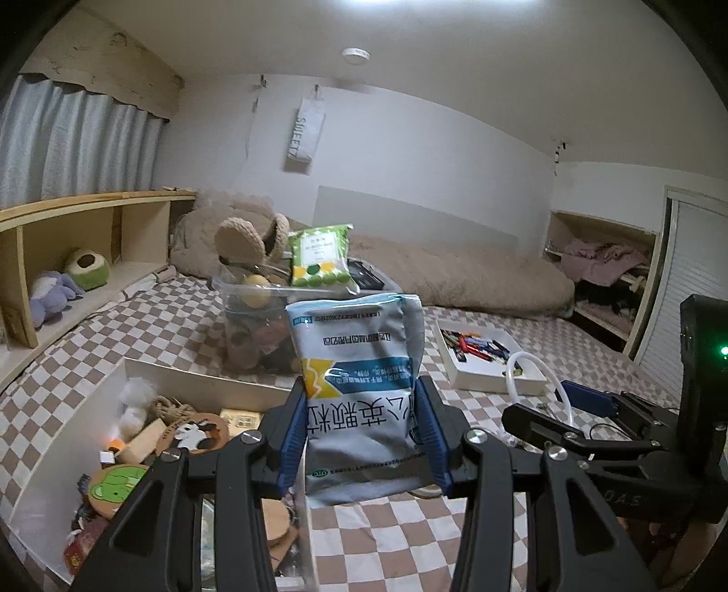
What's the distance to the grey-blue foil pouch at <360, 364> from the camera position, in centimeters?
11.7 centimeters
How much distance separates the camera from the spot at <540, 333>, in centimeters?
103.3 centimeters
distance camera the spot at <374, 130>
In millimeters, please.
1122 millimeters
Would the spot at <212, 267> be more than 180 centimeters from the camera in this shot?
nope
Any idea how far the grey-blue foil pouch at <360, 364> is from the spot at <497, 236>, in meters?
1.580 meters
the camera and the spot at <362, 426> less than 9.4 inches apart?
yep
